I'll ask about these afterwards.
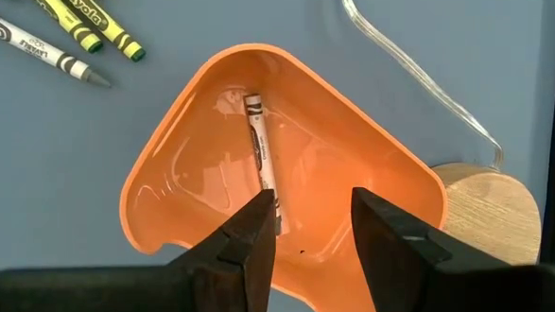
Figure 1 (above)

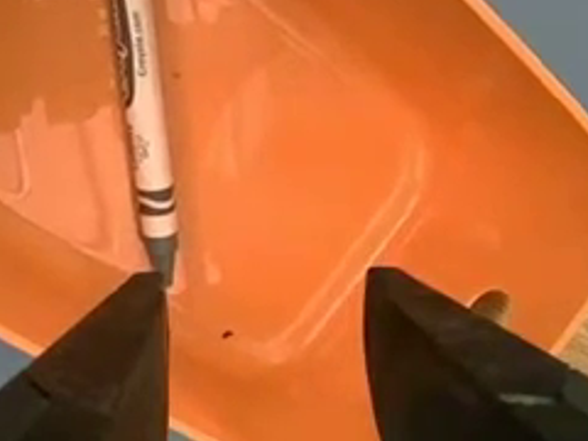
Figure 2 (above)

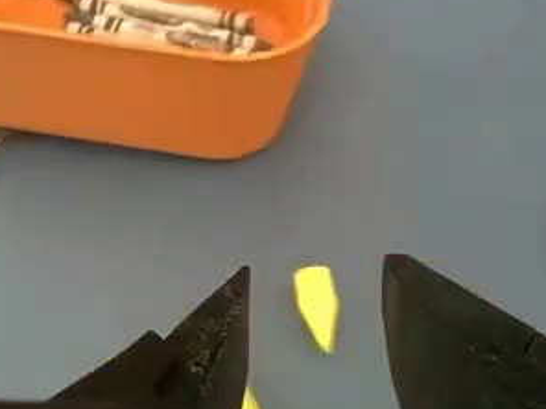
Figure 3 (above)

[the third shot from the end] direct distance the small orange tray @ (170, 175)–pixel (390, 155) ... 5.0 inches
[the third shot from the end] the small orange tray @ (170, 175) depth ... 7.0 inches
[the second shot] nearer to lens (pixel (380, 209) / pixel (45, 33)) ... pixel (45, 33)
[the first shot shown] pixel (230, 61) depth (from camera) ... 5.3 inches
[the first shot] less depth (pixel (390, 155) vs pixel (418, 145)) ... pixel (390, 155)
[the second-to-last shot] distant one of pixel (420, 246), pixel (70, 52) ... pixel (420, 246)
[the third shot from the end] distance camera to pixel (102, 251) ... 7.0 inches
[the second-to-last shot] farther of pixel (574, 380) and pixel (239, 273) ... pixel (239, 273)
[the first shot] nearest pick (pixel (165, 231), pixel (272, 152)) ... pixel (165, 231)
